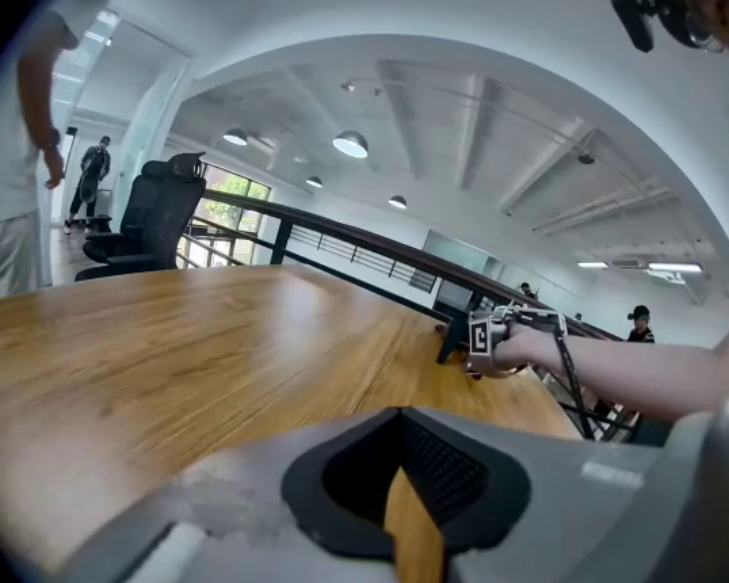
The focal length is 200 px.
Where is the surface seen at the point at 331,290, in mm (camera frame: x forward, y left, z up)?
(708, 115, 3)

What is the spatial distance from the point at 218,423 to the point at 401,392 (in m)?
0.250

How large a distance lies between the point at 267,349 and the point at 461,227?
5.638 meters

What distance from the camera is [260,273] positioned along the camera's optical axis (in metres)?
0.646

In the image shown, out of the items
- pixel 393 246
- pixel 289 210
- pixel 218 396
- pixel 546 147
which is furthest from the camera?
pixel 546 147

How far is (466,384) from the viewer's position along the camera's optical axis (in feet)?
1.203

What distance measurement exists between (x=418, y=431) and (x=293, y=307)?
45.0 cm

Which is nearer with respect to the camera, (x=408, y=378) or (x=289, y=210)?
(x=408, y=378)

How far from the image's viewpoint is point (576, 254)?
3.954 metres

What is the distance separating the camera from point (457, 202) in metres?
4.833

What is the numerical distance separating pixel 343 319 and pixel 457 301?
532.0 cm

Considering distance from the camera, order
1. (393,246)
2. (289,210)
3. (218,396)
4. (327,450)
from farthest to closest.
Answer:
(289,210)
(393,246)
(218,396)
(327,450)

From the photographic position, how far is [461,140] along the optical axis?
3.105 m

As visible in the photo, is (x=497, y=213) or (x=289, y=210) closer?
(x=289, y=210)

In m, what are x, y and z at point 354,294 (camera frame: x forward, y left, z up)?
(0.747, 0.037, -0.012)

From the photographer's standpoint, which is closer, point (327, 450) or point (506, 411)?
point (327, 450)

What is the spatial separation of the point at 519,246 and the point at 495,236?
0.748 metres

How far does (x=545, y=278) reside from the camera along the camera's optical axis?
172.92 inches

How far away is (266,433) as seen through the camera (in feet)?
0.568

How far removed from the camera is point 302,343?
352mm

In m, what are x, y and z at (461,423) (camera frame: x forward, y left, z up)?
(0.076, -0.043, -0.061)

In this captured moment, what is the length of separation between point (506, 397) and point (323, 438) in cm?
45.2

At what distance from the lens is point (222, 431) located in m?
0.156
